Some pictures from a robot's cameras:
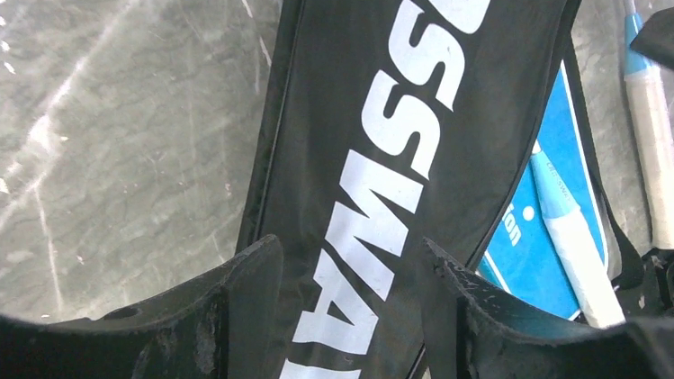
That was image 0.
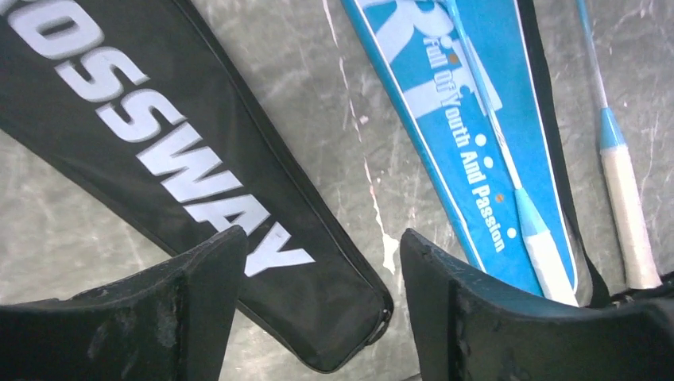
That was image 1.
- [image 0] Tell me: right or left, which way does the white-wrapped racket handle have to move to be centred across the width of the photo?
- Left
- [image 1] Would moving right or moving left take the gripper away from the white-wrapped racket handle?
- Left
